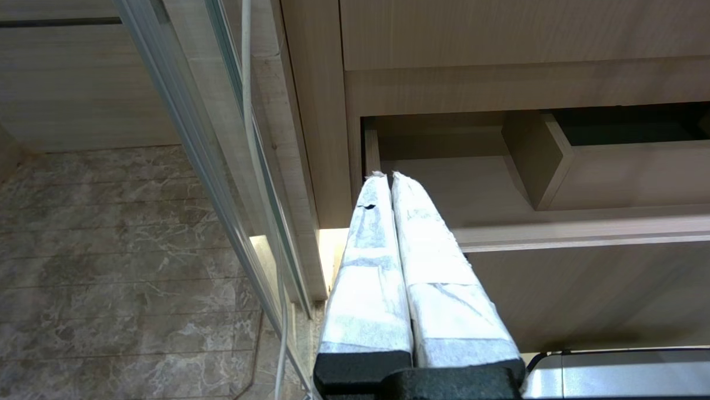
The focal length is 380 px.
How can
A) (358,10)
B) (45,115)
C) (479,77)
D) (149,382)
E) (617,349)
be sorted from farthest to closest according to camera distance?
(45,115), (149,382), (617,349), (479,77), (358,10)

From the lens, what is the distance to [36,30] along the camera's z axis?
838 millimetres

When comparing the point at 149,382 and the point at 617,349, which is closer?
the point at 617,349

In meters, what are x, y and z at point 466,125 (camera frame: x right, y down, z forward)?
(0.214, -0.142, 0.726)

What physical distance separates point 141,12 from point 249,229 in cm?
19.8

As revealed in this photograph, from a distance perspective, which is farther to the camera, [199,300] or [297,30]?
[199,300]

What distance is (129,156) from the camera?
3.473 feet

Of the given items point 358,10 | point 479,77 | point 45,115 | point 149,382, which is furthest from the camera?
point 45,115

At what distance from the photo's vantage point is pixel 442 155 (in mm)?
699

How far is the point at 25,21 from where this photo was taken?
0.820 meters

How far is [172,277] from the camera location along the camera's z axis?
795 mm

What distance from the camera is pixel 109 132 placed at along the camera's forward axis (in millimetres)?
1043

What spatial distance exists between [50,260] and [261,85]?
30.01 inches

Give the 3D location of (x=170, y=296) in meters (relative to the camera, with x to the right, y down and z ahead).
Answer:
(-0.378, 0.197, 0.765)

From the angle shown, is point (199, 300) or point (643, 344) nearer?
point (643, 344)

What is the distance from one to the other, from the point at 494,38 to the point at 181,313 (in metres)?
0.717

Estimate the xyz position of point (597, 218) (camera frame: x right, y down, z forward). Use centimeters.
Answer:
(39.5, 3.0, 60.9)

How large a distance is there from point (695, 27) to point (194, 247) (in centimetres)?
91.1

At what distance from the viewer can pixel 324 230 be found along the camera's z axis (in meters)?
0.660

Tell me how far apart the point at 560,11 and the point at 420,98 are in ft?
0.582

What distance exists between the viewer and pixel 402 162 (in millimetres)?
689

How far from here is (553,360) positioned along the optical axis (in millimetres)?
530

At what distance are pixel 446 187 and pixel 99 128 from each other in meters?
0.956
